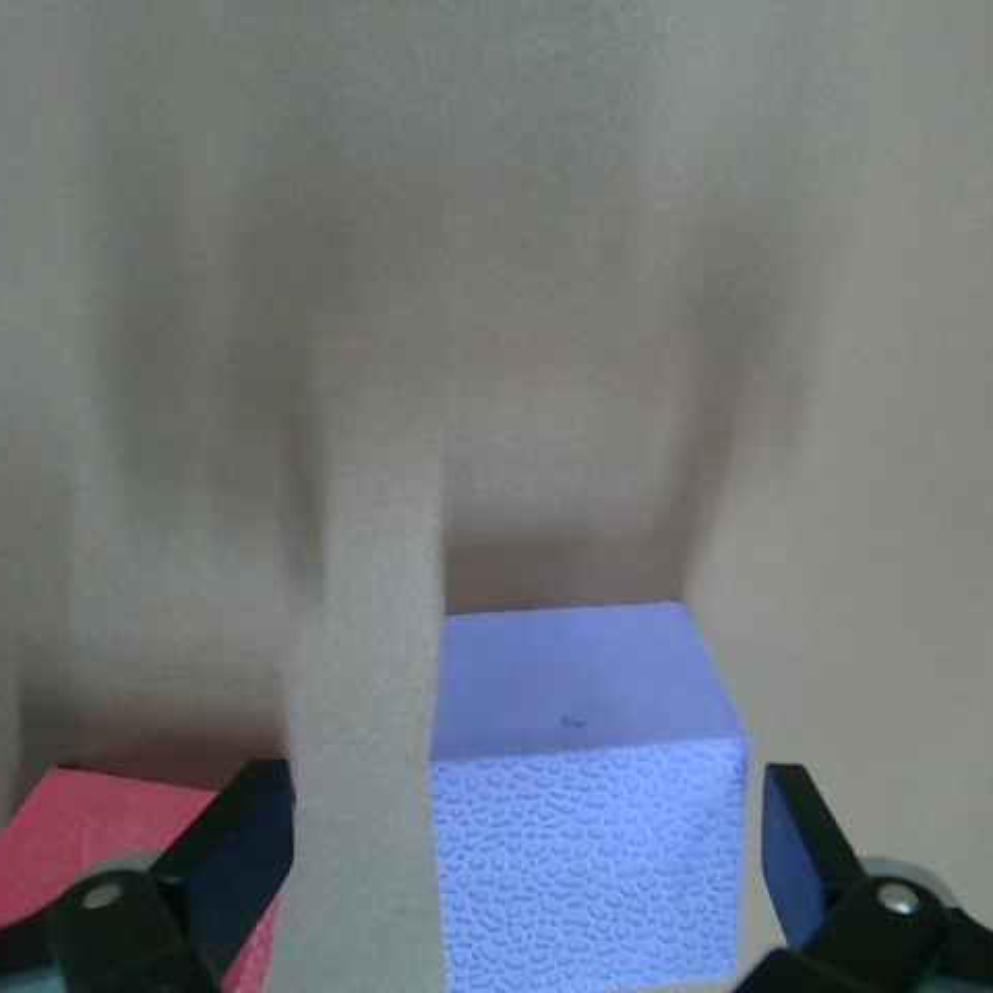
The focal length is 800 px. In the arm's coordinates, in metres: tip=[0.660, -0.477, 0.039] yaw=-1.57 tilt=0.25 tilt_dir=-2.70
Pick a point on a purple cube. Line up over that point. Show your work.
Purple cube: at (586, 764)
Spot straight below the gripper: (527, 808)
Gap right in the picture ≈ 0.010 m
Gap up in the picture ≈ 0.022 m
Picture right, in the arm's axes = (cos(yaw), sin(yaw)) = (cos(-1.57), sin(-1.57)) = (0.001, -1.000)
Picture up, in the arm's axes = (-sin(yaw), cos(yaw)) = (1.000, 0.001)
Move = gap right × picture right + gap up × picture up = 0.010 × (0.001, -1.000) + 0.022 × (1.000, 0.001) = (0.022, -0.010) m
Target = tip + move = (0.660, -0.477) + (0.022, -0.010) = (0.682, -0.487) m
Distance to move = √(0.022² + (-0.010)²) = 0.024 m
Lined up to begin with (within 0.02 m)? 0.024 ≥ 0.02, so no
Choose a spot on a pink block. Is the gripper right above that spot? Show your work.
Pink block: at (81, 818)
Spot straight below the gripper: (527, 808)
Gap right in the picture ≈ -0.103 m
Gap up in the picture ≈ -0.014 m
Picture right, in the arm's axes = (cos(yaw), sin(yaw)) = (cos(-1.57), sin(-1.57)) = (0.001, -1.000)
Picture up, in the arm's axes = (-sin(yaw), cos(yaw)) = (1.000, 0.001)
Move = gap right × picture right + gap up × picture up = -0.103 × (0.001, -1.000) + (-0.014) × (1.000, 0.001) = (-0.014, 0.103) m
Target = tip + move = (0.660, -0.477) + (-0.014, 0.103) = (0.646, -0.374) m
Distance to move = √((-0.014)² + 0.103²) = 0.104 m
Lined up (within 0.02 m)? 0.104 ≥ 0.02, so no
